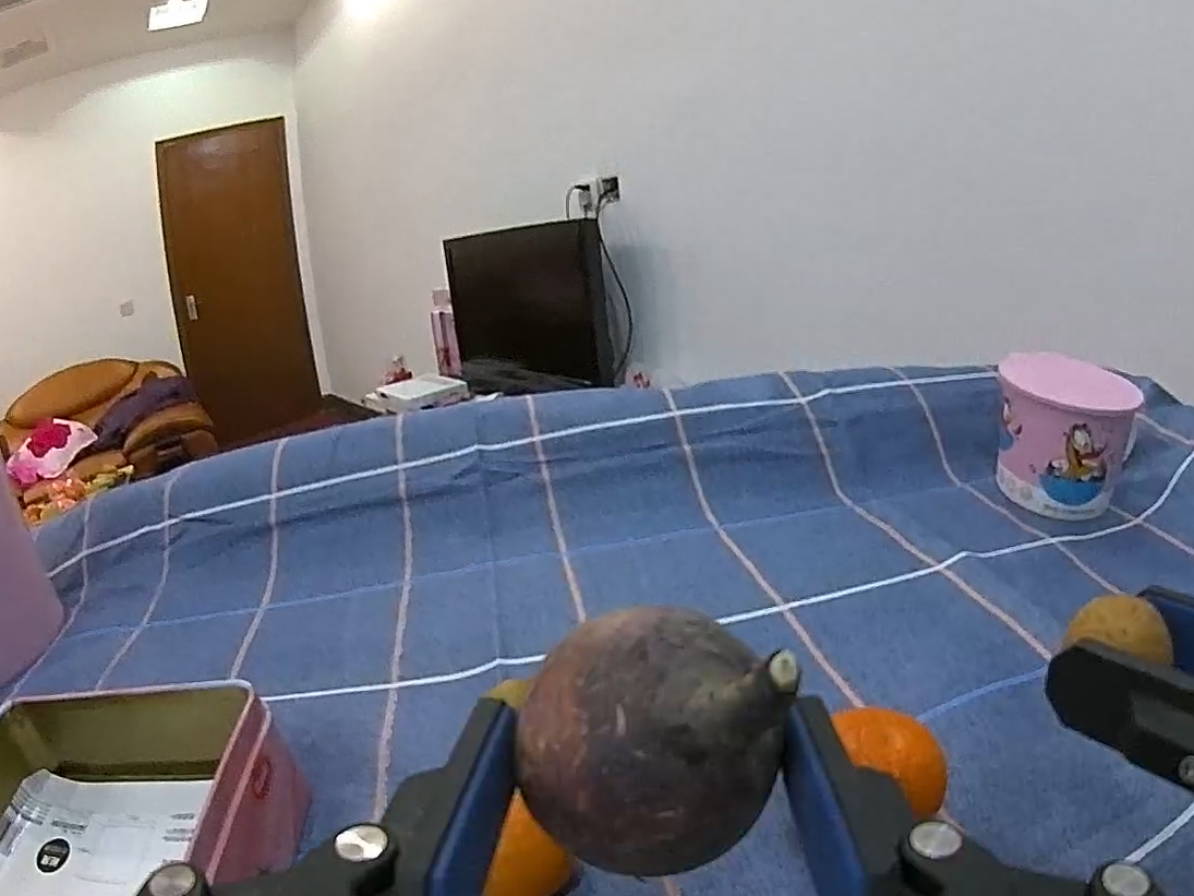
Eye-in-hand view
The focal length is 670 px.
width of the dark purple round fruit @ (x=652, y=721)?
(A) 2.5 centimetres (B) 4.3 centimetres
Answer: (B) 4.3 centimetres
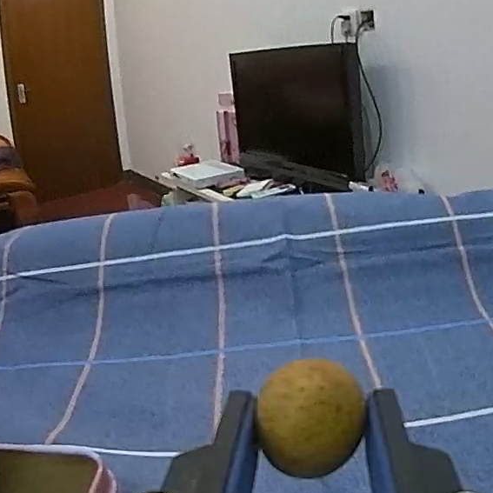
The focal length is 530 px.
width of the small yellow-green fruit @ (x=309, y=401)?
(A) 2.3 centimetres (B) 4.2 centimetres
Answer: (A) 2.3 centimetres
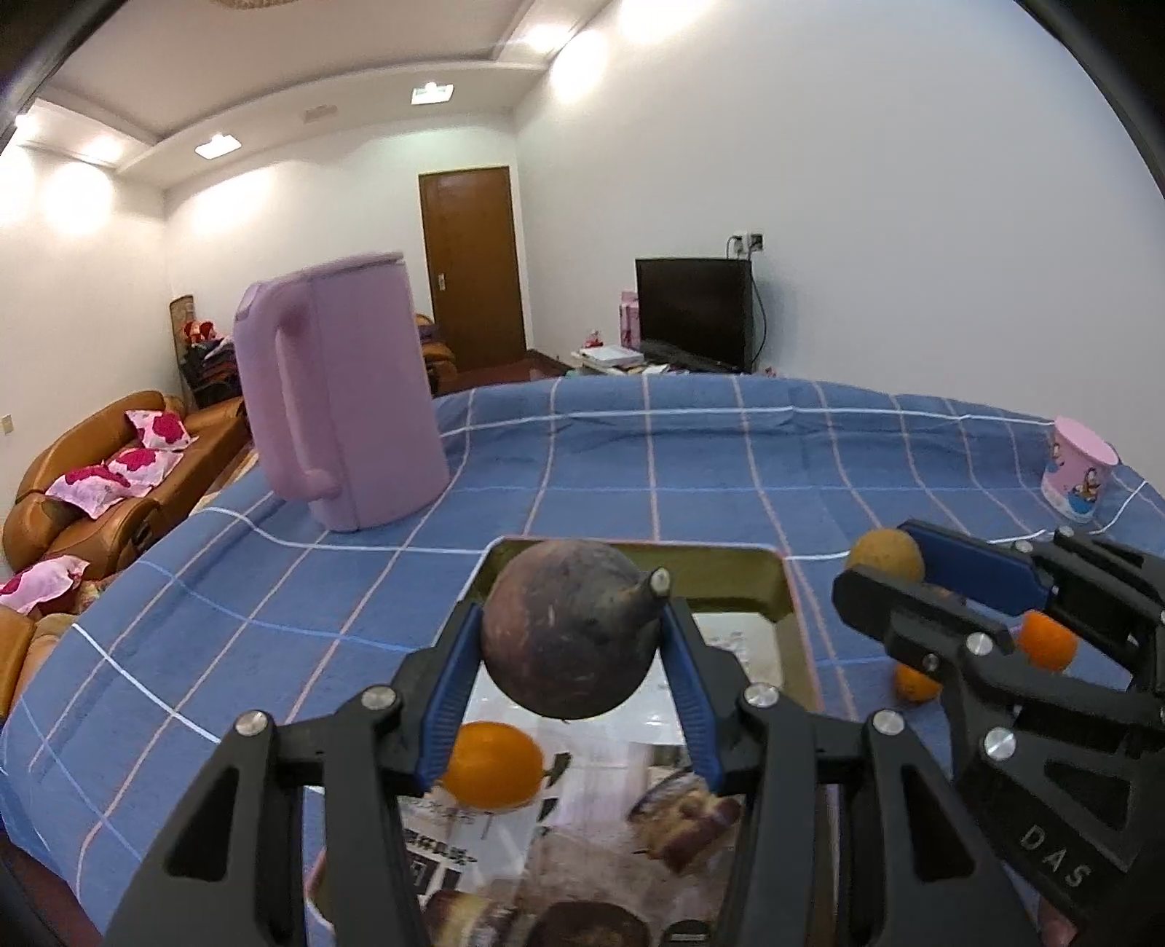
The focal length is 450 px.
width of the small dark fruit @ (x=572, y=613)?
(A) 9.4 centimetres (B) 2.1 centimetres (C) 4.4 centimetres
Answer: (C) 4.4 centimetres
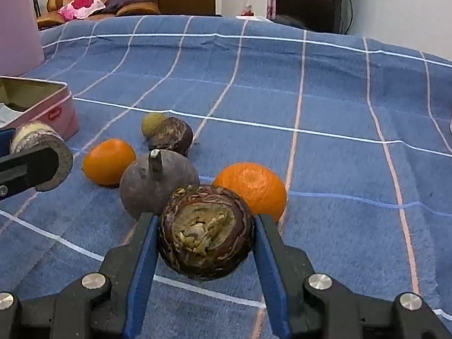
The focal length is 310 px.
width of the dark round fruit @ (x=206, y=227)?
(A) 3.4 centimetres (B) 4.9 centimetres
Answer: (A) 3.4 centimetres
